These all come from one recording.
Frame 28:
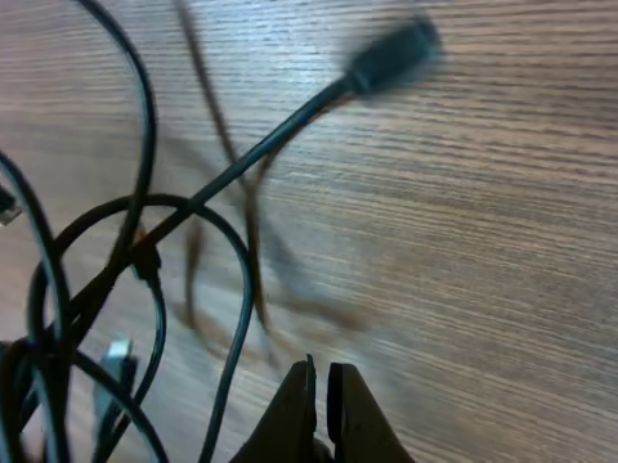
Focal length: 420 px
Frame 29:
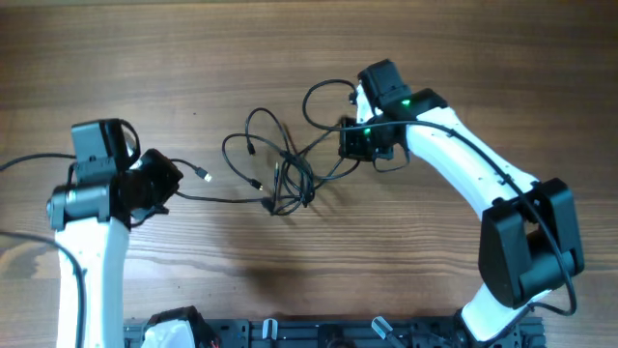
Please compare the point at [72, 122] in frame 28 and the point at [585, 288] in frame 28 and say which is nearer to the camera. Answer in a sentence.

Of the point at [72, 122] in frame 28 and the point at [585, 288] in frame 28, nearest the camera position is the point at [585, 288] in frame 28.

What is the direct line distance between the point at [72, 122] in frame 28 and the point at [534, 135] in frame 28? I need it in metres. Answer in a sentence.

The distance of the point at [72, 122] in frame 28 from the point at [534, 135] in frame 28 is about 0.238 meters.

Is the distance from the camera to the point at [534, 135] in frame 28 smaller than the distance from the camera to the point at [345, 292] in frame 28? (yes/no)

Yes.

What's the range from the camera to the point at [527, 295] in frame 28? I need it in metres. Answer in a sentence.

The photo places the point at [527, 295] in frame 28 at a depth of 0.146 meters.

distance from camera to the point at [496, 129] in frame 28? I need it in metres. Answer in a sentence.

The photo places the point at [496, 129] in frame 28 at a depth of 0.135 meters.

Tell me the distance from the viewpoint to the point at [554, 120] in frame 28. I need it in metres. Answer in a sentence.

Along the camera's viewing axis, the point at [554, 120] in frame 28 is 0.126 meters out.

